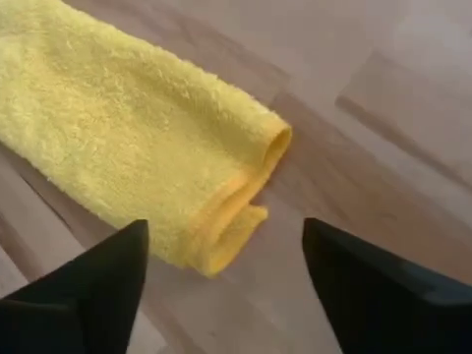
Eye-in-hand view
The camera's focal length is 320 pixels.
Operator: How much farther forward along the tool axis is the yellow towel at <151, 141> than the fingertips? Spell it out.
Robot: five centimetres
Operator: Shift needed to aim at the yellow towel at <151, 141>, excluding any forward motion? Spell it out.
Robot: left three centimetres, up two centimetres
